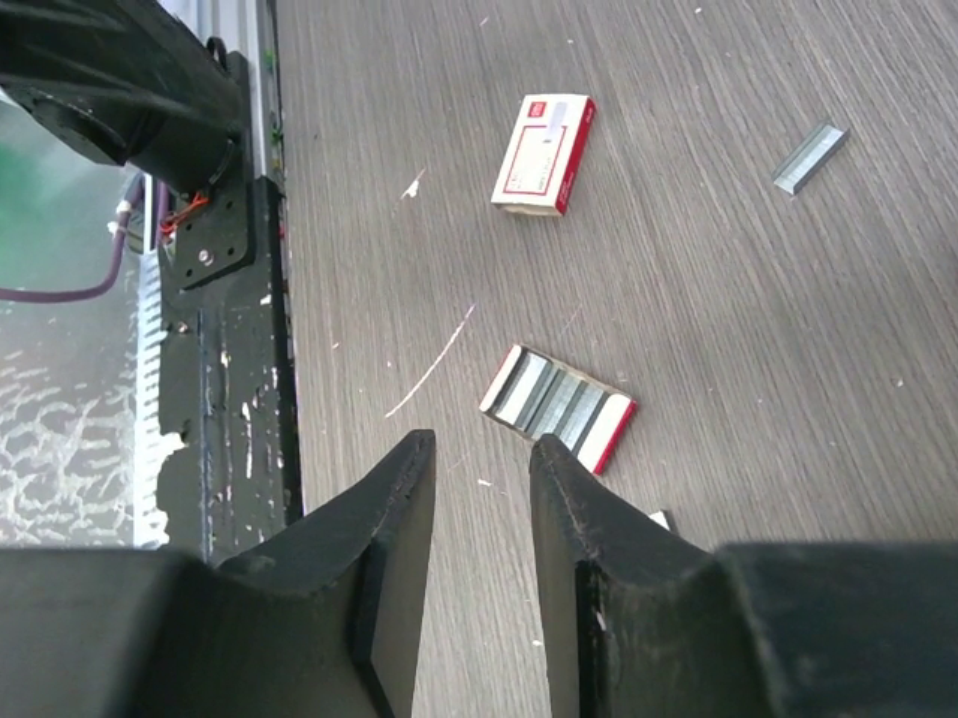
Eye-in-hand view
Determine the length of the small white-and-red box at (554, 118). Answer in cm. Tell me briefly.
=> End to end, the small white-and-red box at (554, 118) spans about 7.0 cm.
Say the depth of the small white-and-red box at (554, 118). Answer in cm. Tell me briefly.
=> The range from the camera to the small white-and-red box at (554, 118) is 35.4 cm.
